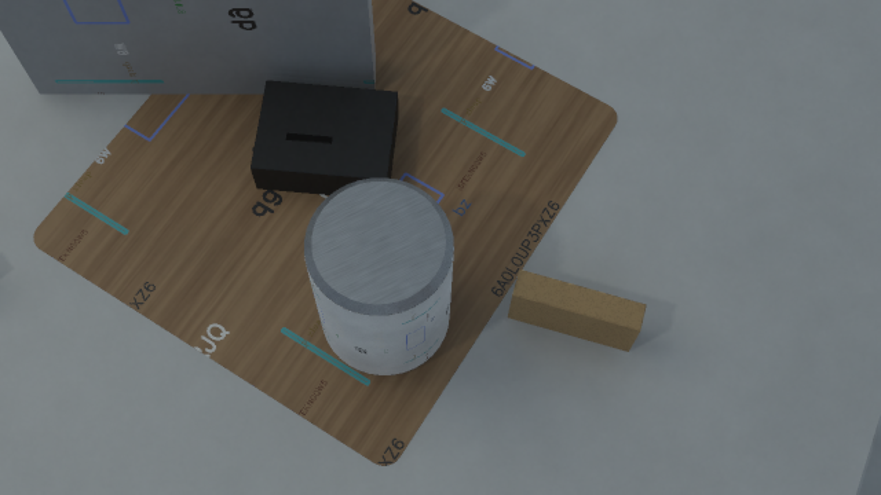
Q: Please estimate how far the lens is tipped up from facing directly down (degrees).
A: 23
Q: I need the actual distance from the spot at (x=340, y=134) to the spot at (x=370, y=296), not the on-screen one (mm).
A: 159
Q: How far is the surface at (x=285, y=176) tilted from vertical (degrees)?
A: 2
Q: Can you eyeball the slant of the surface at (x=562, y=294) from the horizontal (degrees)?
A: 0
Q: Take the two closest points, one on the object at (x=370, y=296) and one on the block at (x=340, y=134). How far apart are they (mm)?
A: 38
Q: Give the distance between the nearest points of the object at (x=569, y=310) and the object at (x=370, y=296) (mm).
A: 34
